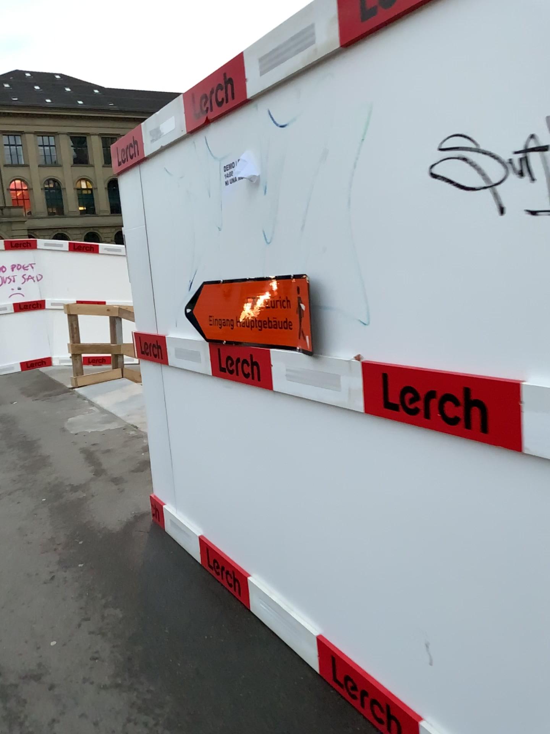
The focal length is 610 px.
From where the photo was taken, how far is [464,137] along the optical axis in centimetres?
127

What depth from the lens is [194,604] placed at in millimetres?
2594

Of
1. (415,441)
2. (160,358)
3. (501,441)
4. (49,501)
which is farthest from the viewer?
(49,501)

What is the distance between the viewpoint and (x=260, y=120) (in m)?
1.96

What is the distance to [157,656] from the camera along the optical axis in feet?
7.36

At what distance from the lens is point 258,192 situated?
2.05 m

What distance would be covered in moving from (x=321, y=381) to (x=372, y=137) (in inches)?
28.1

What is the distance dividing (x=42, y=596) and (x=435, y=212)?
245cm

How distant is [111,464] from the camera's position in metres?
4.54

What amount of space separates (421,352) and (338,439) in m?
0.47

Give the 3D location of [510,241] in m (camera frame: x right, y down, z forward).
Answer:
(0.47, -0.24, 1.22)

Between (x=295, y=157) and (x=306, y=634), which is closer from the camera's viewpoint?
(x=295, y=157)

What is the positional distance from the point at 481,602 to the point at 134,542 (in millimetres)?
2252

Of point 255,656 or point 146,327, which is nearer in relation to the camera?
point 255,656

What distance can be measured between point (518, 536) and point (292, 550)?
1071 millimetres

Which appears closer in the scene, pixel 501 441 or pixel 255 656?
pixel 501 441

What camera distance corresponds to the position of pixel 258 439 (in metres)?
2.29

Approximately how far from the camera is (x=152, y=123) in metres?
2.67

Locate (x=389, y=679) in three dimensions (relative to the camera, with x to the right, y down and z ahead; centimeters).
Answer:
(34, 94, 179)

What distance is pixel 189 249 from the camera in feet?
8.87

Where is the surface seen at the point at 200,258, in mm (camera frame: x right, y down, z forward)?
(-309, -425, 2562)

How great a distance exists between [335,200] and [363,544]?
1005 mm

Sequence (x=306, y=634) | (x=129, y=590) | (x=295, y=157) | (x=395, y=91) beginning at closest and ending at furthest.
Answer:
(x=395, y=91), (x=295, y=157), (x=306, y=634), (x=129, y=590)
